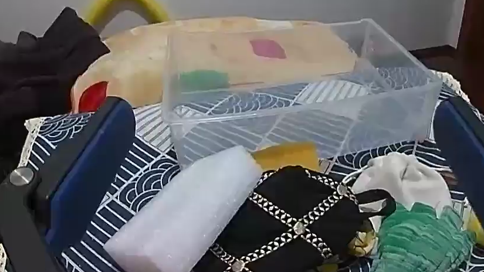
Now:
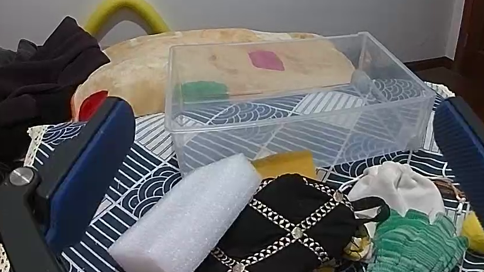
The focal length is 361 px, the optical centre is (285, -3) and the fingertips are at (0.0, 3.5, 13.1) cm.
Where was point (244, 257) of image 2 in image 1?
[244, 253]
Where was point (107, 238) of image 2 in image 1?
[103, 234]
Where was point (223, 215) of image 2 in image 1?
[222, 210]
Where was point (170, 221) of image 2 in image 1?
[168, 216]
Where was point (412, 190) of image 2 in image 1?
[418, 182]
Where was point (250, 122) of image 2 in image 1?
[250, 112]
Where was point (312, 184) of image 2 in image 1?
[315, 177]
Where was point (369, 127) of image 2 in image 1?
[373, 117]
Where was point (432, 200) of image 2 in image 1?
[438, 192]
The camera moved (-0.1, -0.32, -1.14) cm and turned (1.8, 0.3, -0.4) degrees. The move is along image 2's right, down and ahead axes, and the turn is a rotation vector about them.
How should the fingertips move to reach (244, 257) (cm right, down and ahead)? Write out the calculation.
Same point in image 1: (244, 253)
Lens distortion: too large to triangulate
Depth ≈ 19.0 cm
Right of the camera ≈ -2.6 cm
Down from the camera ≈ 16.9 cm
Offset = (right, down, depth) - fingertips = (-2.6, 16.9, 19.0) - (0.0, 3.5, 13.1) = (-2.6, 13.4, 5.9) cm
Would closing now pinch that exact spot? no
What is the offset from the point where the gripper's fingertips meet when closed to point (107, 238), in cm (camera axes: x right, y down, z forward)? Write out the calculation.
Same point in image 1: (103, 234)
Lens distortion: too large to triangulate
Depth ≈ 22.0 cm
Right of the camera ≈ -14.6 cm
Down from the camera ≈ 19.8 cm
Offset = (right, down, depth) - fingertips = (-14.6, 19.8, 22.0) - (0.0, 3.5, 13.1) = (-14.6, 16.3, 8.9) cm
Would closing now pinch that exact spot? no
